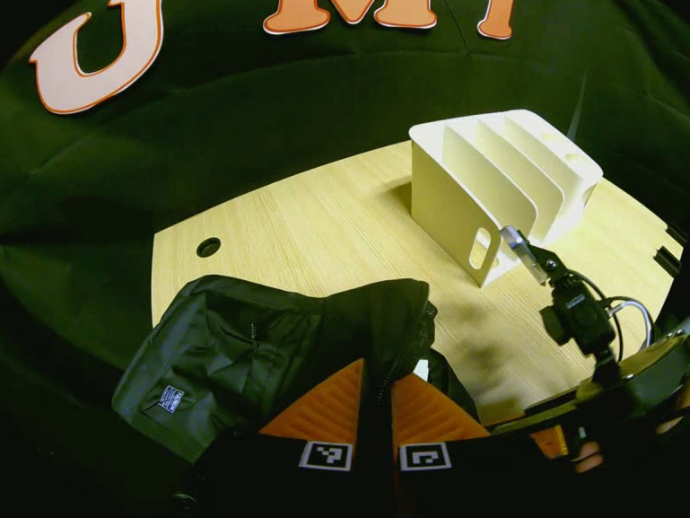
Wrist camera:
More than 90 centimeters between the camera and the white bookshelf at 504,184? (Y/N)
N

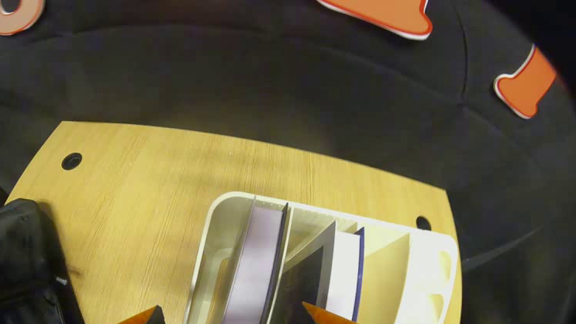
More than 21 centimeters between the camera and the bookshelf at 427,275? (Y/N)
Y

